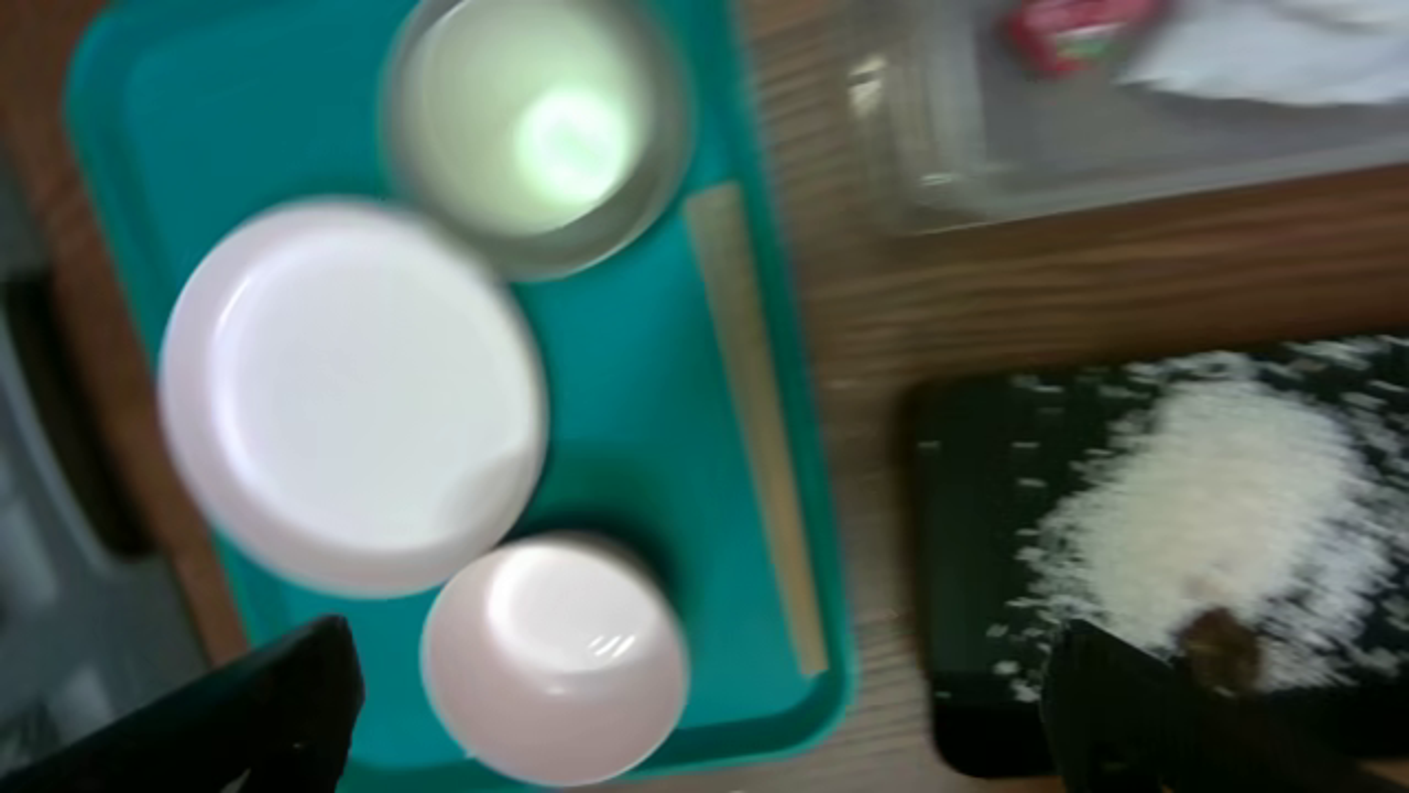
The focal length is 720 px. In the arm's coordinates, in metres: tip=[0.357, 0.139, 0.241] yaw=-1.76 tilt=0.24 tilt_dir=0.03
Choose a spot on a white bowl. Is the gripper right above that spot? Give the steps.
White bowl: pixel (355, 404)
Spot straight below the gripper: (728, 368)
Offset right in the image ~ -0.179 m
Offset up in the image ~ -0.019 m
Image right, in the arm's axes = (cos(yaw), sin(yaw)) = (cos(-1.76), sin(-1.76)) = (-0.188, -0.982)
Image up, in the arm's axes = (-sin(yaw), cos(yaw)) = (0.982, -0.188)
Move = offset right * image right + offset up * image up = -0.179 * (-0.188, -0.982) + (-0.019) * (0.982, -0.188) = (0.015, 0.179) m
Target = tip + move = (0.357, 0.139) + (0.015, 0.179) = (0.372, 0.318) m
Length of the move = sqrt(0.015**2 + 0.179**2) = 0.180 m
Lined up (within 0.02 m)? 0.180 >= 0.02, so no
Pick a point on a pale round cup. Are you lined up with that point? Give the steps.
Pale round cup: pixel (555, 664)
Spot straight below the gripper: (728, 368)
Offset right in the image ~ -0.085 m
Offset up in the image ~ -0.151 m
Image right, in the arm's axes = (cos(yaw), sin(yaw)) = (cos(-1.76), sin(-1.76)) = (-0.188, -0.982)
Image up, in the arm's axes = (-sin(yaw), cos(yaw)) = (0.982, -0.188)
Move = offset right * image right + offset up * image up = -0.085 * (-0.188, -0.982) + (-0.151) * (0.982, -0.188) = (-0.132, 0.112) m
Target = tip + move = (0.357, 0.139) + (-0.132, 0.112) = (0.225, 0.251) m
Length of the move = sqrt((-0.132)**2 + 0.112**2) = 0.173 m
Lined up (within 0.02 m)? 0.173 >= 0.02, so no
